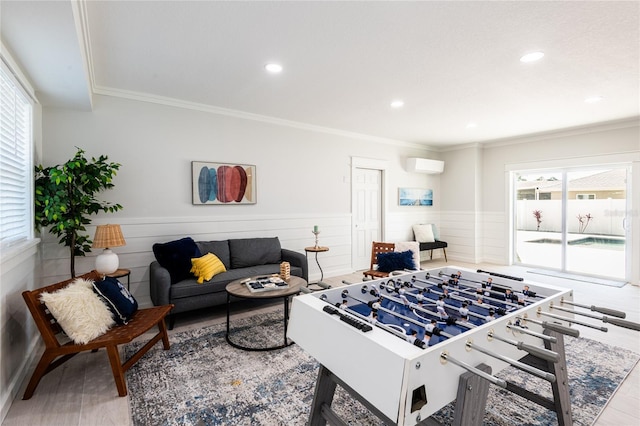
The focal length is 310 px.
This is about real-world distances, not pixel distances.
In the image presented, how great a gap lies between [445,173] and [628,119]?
3.05 meters

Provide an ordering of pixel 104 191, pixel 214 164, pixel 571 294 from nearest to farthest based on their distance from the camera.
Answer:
pixel 571 294 < pixel 104 191 < pixel 214 164

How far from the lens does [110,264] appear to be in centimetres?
304

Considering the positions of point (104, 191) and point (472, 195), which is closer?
point (104, 191)

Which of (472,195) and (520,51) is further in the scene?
(472,195)

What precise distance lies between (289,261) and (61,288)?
7.87 feet

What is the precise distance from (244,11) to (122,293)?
2.34m

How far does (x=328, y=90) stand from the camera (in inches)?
137

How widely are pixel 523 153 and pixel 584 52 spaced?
378 centimetres

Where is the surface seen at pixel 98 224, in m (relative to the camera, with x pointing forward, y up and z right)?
(3.39, -0.13, -2.45)

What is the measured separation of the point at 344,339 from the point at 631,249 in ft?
19.5

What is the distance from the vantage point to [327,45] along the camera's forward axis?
2.49 meters

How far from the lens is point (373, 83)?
10.8 ft

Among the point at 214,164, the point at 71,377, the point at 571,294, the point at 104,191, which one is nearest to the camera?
the point at 571,294

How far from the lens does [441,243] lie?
21.4ft

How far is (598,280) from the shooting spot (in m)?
5.02

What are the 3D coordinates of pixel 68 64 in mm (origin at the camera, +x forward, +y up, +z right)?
(2320, 1121, -1899)

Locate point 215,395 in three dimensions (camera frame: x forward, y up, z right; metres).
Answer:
(2.09, -1.24, -0.71)

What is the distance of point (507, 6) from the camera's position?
2.01 m

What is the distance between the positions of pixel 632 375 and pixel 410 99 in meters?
3.27

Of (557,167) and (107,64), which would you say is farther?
(557,167)

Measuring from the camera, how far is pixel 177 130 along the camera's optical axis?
3.88 metres

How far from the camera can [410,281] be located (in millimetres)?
2354
